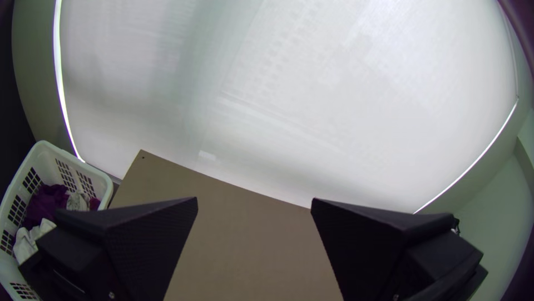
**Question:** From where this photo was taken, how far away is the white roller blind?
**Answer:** about 40.5 centimeters

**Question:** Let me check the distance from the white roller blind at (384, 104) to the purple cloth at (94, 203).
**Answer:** about 95.9 centimeters

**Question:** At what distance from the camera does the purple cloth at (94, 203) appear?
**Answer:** about 48.8 centimeters

